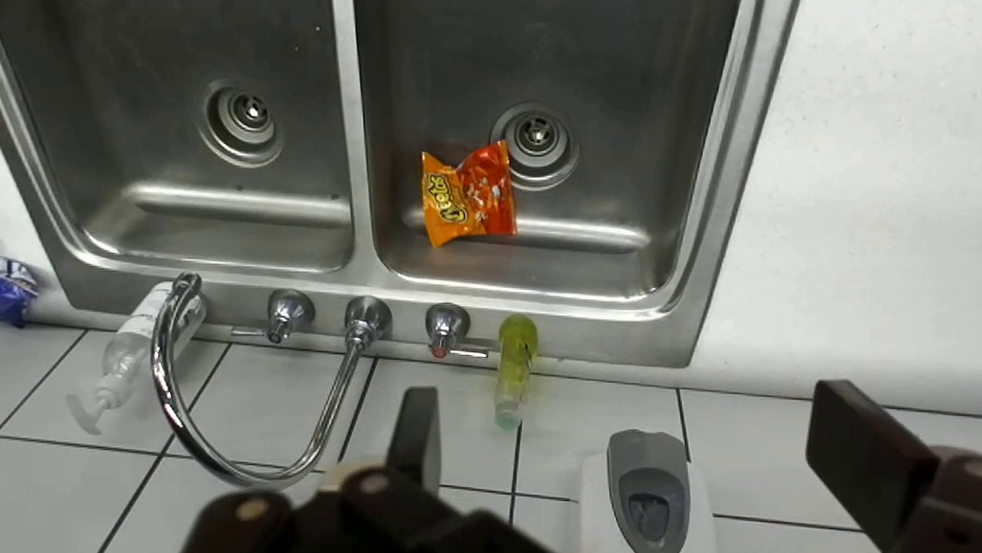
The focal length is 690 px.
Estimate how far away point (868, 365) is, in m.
0.870
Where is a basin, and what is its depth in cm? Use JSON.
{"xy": [136, 88], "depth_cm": 86.4}
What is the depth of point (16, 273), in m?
0.879
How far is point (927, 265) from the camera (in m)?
0.773
